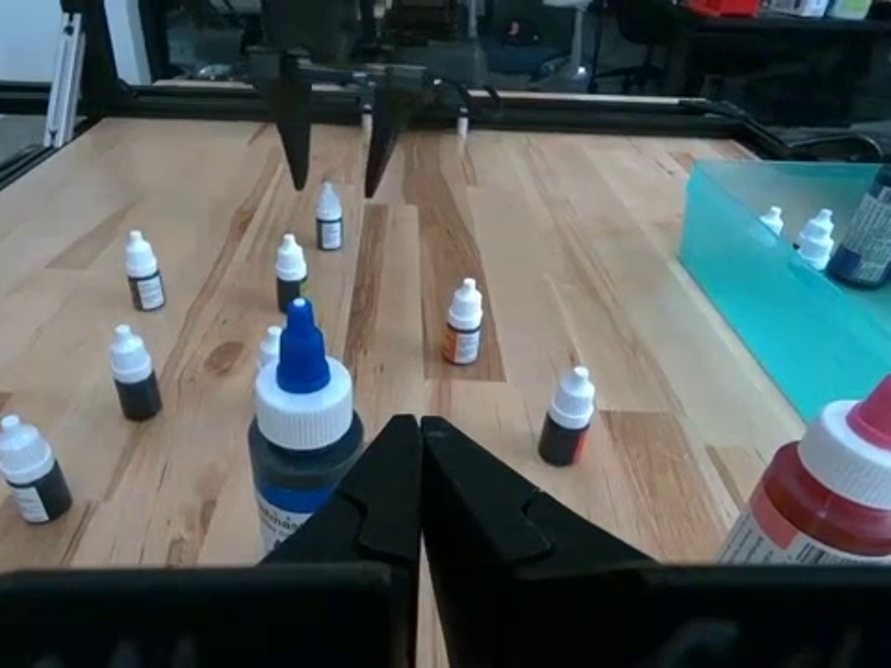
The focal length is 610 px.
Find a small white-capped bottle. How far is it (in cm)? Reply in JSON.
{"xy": [464, 314], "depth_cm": 31.6}
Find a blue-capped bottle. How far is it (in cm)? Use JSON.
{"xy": [305, 427], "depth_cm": 16.5}
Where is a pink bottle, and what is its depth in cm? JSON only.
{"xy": [832, 513], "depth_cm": 15.7}
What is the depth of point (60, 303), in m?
0.377
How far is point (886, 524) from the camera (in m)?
0.154
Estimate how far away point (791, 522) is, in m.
0.165
